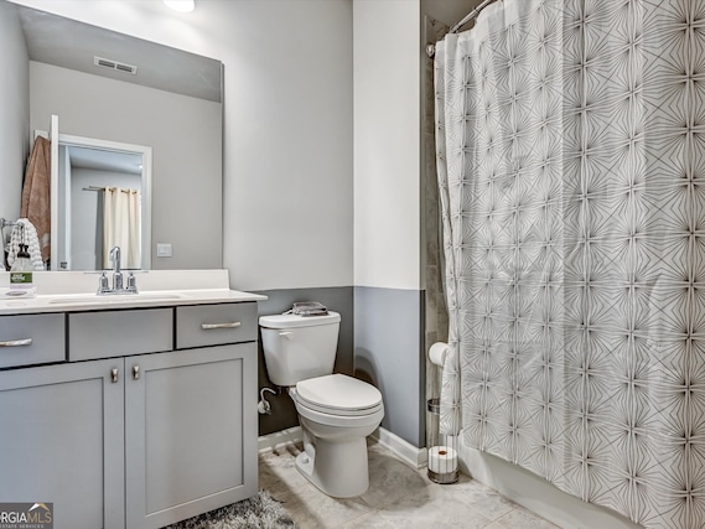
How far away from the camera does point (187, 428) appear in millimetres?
1530

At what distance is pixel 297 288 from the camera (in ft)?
7.61

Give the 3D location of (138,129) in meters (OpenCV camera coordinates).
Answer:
(-1.01, -0.64, 1.94)

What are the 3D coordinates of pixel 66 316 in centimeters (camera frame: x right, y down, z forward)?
(-93, 17, 135)

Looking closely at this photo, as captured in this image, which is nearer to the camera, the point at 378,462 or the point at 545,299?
the point at 545,299

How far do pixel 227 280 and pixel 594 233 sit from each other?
1.65 metres

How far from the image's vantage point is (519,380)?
5.10 ft

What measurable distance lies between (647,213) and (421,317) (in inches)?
43.2

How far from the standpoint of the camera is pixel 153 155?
197 cm

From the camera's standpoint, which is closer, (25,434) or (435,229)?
(25,434)

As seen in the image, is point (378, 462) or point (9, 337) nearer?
point (9, 337)

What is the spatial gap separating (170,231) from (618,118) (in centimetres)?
192

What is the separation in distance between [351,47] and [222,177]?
3.89 feet

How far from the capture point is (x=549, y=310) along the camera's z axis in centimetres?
145

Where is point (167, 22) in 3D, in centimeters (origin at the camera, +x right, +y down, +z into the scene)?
(-89, -117, 198)

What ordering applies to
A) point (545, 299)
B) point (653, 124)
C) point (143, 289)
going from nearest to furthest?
point (653, 124)
point (545, 299)
point (143, 289)

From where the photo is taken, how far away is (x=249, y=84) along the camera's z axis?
217cm

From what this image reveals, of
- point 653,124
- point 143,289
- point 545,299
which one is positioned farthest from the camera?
point 143,289

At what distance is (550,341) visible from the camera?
1.45 m

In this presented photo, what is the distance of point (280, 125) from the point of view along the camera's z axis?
7.41ft

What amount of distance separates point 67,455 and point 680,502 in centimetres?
187

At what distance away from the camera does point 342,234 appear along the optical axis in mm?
2468

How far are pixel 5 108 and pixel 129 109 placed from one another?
0.44 m
